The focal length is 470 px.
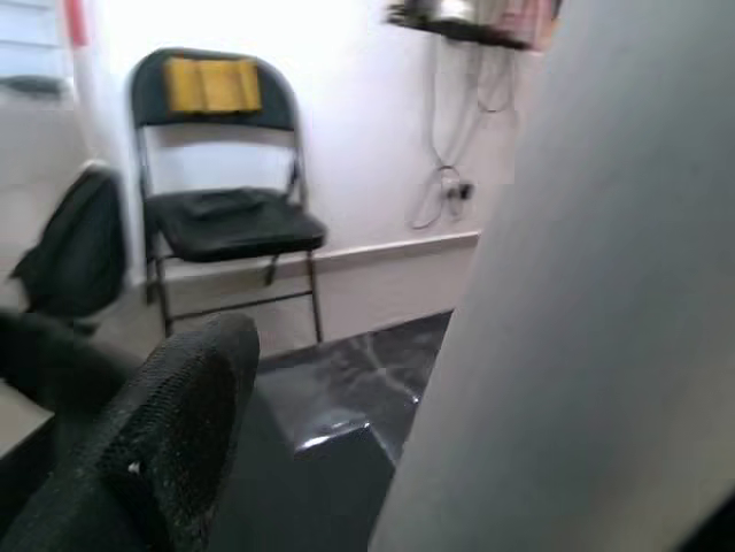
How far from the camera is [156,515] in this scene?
0.059 m

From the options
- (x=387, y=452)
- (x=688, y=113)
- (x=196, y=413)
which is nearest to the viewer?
(x=688, y=113)

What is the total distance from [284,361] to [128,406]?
0.227 meters

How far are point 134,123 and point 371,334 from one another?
0.894 meters

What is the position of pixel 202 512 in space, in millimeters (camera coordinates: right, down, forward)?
(-24, 34, 66)

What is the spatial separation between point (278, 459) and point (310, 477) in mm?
19

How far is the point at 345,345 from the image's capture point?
0.308m

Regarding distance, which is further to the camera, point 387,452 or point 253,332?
point 387,452

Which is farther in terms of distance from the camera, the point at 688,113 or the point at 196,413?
the point at 196,413

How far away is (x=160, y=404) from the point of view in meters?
0.064

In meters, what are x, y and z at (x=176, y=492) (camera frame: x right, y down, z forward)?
(-0.026, 0.030, 0.062)

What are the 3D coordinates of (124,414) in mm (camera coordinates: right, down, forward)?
(-33, 19, 62)

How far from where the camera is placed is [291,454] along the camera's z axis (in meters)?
0.232

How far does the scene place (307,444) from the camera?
0.784 ft

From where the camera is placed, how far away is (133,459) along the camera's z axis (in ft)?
0.188

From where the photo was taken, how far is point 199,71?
38.71 inches

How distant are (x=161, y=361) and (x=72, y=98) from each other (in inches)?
45.00

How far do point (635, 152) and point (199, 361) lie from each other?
0.066 m

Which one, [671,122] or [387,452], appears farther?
[387,452]

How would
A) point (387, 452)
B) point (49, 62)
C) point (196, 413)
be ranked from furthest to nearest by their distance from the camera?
point (49, 62) → point (387, 452) → point (196, 413)

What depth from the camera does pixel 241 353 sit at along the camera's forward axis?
87 millimetres

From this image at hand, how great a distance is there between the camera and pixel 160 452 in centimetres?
6.0
